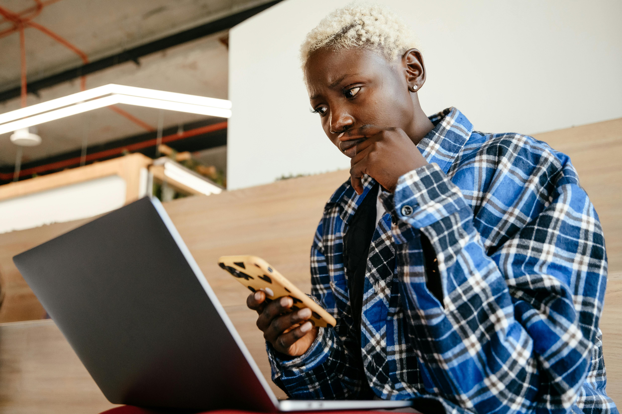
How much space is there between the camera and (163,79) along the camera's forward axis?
472 cm

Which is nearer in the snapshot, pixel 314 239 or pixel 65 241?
pixel 65 241

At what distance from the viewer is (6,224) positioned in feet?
11.6

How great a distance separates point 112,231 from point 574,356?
61cm

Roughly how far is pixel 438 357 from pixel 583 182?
94 centimetres

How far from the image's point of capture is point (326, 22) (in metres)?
0.96

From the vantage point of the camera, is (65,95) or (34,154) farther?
(34,154)

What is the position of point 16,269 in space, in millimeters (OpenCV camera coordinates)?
(-1809, 384, 2598)

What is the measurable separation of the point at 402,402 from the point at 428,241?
248mm

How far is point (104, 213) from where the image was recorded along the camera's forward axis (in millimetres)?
2766

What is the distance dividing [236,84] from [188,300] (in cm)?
267

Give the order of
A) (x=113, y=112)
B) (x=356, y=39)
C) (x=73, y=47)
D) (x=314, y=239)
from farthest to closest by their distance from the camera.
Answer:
(x=113, y=112) > (x=73, y=47) > (x=314, y=239) > (x=356, y=39)

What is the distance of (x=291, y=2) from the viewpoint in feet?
9.21

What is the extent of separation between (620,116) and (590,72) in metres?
0.21

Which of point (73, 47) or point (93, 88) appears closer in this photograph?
point (93, 88)

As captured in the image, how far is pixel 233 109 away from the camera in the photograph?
2.91 m

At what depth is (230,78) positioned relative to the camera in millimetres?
3051

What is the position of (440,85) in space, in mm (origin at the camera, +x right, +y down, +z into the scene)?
(625, -587, 2035)

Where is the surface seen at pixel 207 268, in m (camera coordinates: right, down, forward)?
(-0.46, 0.27, 1.87)

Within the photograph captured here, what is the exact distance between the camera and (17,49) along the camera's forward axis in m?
4.20

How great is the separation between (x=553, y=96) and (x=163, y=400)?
181 cm

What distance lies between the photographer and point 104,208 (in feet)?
10.0

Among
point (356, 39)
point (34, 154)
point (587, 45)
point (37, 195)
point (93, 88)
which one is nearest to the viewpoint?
point (356, 39)
